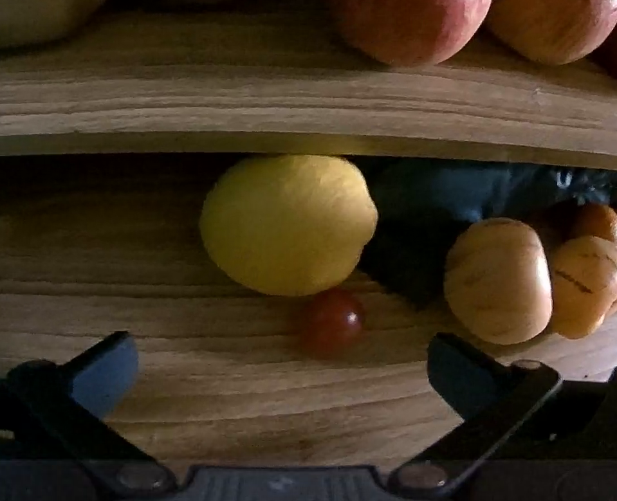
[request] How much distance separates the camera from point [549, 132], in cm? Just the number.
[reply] 16.7
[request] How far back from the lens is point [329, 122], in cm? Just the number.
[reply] 14.9
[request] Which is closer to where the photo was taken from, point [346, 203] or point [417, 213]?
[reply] point [346, 203]
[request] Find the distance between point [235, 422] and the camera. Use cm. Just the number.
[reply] 16.7
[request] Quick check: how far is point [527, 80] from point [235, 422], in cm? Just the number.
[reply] 17.9
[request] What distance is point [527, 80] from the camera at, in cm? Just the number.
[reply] 17.6
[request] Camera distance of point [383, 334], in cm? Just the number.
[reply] 19.1
